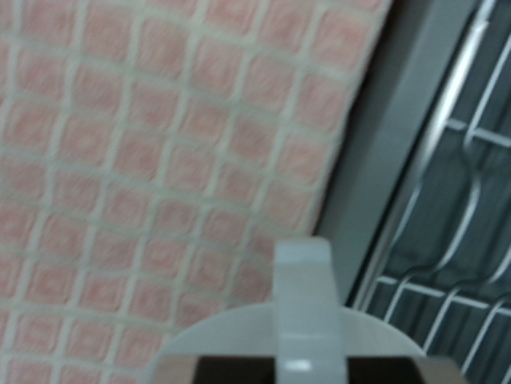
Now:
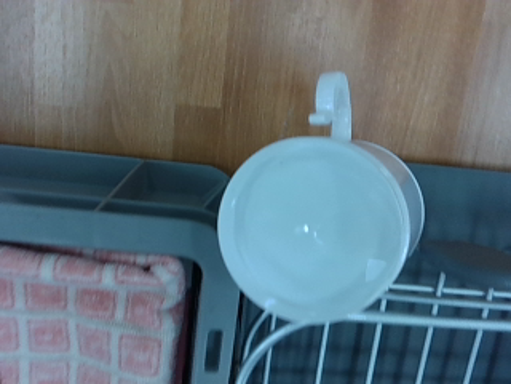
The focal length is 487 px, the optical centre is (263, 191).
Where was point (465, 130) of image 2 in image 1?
out of view
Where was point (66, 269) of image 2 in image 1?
out of view
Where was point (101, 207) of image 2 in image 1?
out of view
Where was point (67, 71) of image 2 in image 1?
out of view
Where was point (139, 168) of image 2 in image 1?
out of view
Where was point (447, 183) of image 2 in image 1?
out of view
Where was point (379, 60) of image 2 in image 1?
out of view
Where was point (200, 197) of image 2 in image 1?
out of view
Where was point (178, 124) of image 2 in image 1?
out of view
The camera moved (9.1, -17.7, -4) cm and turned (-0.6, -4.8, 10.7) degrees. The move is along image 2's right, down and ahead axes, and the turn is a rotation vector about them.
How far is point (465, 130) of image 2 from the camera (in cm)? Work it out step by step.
Match in image 1: out of view, so can't triangulate
Depth ≈ 30.5 cm
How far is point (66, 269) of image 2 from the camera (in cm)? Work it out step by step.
Match in image 1: out of view, so can't triangulate
Depth ≈ 18.6 cm
